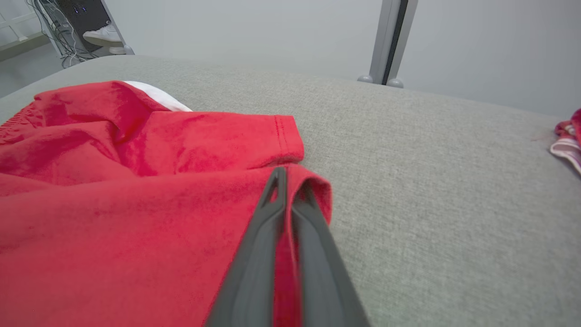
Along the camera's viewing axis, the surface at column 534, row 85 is 422 mm out.
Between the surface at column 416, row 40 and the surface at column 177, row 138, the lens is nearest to the surface at column 177, row 138.
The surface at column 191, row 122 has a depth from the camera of 194 mm.
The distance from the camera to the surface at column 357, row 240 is 133 mm.
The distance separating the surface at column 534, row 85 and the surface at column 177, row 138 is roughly 646 mm.
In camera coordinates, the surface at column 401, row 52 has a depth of 498 mm.
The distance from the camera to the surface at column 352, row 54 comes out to 545 mm.
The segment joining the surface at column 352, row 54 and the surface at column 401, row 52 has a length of 112 mm.
